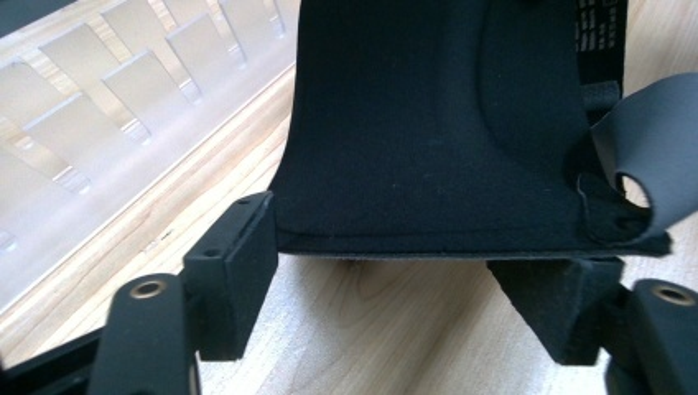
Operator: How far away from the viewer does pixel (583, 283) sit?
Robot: 8.1 centimetres
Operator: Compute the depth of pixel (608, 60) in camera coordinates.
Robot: 17.8 centimetres
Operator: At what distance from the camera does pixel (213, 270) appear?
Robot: 8.1 centimetres
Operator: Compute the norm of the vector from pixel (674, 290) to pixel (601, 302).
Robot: 1.3 centimetres
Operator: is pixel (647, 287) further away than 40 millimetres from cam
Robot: Yes
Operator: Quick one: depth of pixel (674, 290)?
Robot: 7.6 centimetres
